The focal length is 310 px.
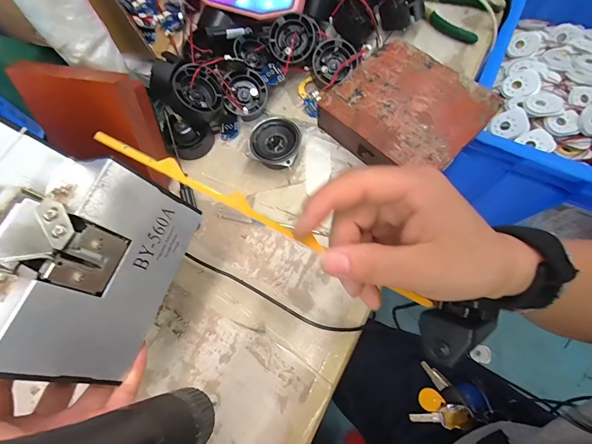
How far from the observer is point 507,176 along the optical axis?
0.40 metres

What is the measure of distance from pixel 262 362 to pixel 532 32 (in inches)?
31.86

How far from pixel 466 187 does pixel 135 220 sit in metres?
0.45

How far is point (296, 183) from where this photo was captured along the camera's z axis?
34.4 cm

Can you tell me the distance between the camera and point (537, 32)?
2.083 feet

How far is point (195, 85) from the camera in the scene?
338mm

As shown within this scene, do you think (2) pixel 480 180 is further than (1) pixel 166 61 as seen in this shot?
Yes

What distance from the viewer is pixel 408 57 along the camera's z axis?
13.70 inches

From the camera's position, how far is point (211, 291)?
0.31 m

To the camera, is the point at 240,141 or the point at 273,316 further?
the point at 240,141

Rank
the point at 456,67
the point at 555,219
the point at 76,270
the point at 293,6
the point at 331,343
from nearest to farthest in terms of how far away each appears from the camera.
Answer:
the point at 76,270, the point at 331,343, the point at 293,6, the point at 456,67, the point at 555,219

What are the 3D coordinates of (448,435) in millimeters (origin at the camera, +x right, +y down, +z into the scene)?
(185, 259, 372)

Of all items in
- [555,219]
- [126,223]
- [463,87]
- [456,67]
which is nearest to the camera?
[126,223]

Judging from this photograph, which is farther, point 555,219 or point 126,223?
point 555,219

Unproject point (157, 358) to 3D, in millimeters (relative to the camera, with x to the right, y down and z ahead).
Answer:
(-129, 127, 285)

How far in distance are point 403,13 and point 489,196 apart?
281mm

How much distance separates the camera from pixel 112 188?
18.3 centimetres

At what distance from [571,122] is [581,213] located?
19.8 cm

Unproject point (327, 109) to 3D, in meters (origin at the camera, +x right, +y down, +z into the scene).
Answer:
(0.034, -0.122, 0.331)

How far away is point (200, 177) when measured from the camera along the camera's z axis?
0.35m

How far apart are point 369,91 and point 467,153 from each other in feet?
0.56

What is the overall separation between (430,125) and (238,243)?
0.755 ft

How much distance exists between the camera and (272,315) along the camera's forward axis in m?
0.29
